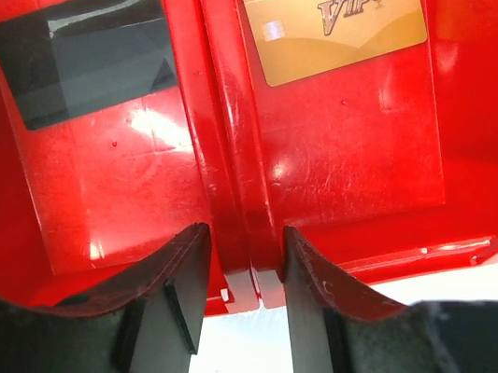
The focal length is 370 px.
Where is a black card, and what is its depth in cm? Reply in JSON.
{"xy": [83, 51], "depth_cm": 18.5}
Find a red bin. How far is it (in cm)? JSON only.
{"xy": [354, 159], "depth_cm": 19.8}
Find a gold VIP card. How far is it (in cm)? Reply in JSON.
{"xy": [331, 20], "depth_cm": 18.4}
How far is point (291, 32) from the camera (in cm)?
18.5
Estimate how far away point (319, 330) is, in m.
0.06
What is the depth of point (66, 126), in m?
0.19
